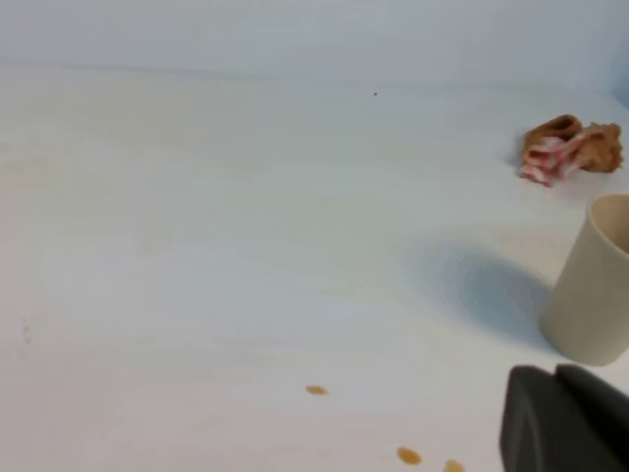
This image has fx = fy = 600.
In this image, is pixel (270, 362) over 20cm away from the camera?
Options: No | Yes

Yes

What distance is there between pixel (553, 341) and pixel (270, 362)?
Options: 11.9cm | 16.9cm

16.9cm

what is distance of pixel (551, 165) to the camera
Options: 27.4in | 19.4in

19.4in

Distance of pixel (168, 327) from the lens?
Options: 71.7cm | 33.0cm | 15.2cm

33.0cm

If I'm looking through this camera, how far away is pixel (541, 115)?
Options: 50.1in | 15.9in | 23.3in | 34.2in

23.3in

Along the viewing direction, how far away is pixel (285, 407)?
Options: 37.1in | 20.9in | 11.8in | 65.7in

11.8in

